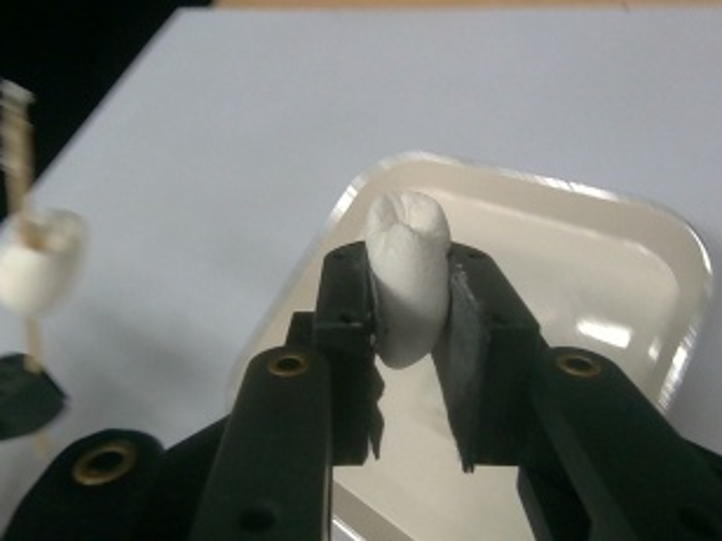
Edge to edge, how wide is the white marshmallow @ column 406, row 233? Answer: The span of the white marshmallow @ column 406, row 233 from edge to edge is 0.013 m.
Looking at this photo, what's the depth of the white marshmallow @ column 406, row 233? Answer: The camera's distance to the white marshmallow @ column 406, row 233 comes out to 0.096 m.
